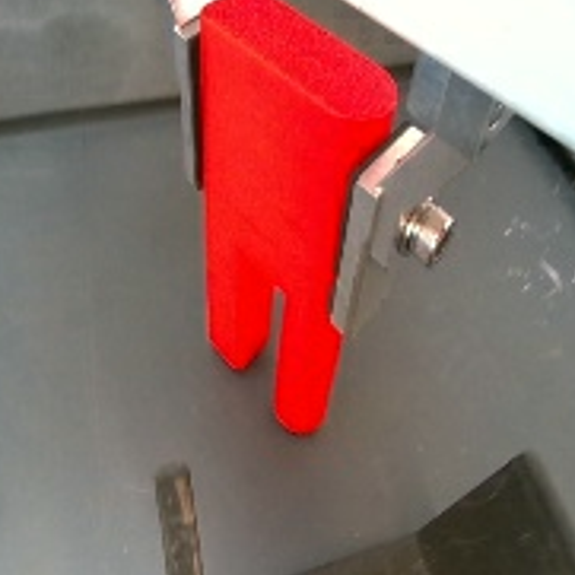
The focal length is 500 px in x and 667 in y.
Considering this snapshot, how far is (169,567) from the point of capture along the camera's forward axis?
0.092 meters

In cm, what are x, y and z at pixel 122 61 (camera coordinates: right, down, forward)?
(-9.0, -9.3, 27.1)

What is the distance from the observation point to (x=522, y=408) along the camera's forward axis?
199 millimetres

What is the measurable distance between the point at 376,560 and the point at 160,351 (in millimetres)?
101

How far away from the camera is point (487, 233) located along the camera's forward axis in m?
0.251

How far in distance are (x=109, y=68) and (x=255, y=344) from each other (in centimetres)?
15.7

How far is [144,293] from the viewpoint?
0.698 feet

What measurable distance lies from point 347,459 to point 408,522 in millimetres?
26

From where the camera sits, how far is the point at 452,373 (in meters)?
0.205

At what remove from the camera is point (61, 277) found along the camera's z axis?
0.214 metres

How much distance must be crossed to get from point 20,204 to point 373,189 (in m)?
0.198

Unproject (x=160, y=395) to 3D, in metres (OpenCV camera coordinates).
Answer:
(-0.049, 0.031, 0.188)

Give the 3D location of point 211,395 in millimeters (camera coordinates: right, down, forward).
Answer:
(-30, 31, 190)

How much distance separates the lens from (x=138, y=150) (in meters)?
0.263

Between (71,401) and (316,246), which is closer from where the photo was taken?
(316,246)

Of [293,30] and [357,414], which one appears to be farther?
[357,414]

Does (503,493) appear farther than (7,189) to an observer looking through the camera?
No

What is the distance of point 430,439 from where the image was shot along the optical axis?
0.188 metres

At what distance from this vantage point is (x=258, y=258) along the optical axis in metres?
0.142

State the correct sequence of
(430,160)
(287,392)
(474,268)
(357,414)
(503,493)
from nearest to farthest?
(430,160) → (503,493) → (287,392) → (357,414) → (474,268)

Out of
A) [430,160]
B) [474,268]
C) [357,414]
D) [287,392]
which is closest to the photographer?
[430,160]

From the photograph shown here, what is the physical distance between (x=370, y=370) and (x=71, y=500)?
0.118 m

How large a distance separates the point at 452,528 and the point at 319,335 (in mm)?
63
